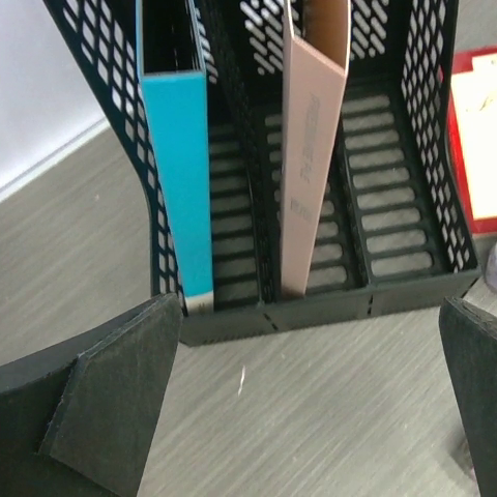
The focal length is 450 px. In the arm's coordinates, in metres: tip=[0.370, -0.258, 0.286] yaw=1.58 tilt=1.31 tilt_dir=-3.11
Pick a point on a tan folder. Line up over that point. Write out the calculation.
Tan folder: pixel (314, 134)
Going straight down, the gripper lands at: (337, 400)
Error right in the image ≈ 0.002 m
Error up in the image ≈ 0.077 m
Image right, in the arm's axes = (cos(yaw), sin(yaw)) = (cos(1.58), sin(1.58)) = (-0.009, 1.000)
Image up, in the arm's axes = (-sin(yaw), cos(yaw)) = (-1.000, -0.009)
Move = error right * image right + error up * image up = 0.002 * (-0.009, 1.000) + 0.077 * (-1.000, -0.009) = (-0.077, 0.001) m
Target = tip + move = (0.370, -0.258) + (-0.077, 0.001) = (0.293, -0.257) m
Distance to move = sqrt((-0.077)^2 + 0.001^2) = 0.077 m
Lined up already (within 0.02 m)? 0.077 >= 0.02, so no
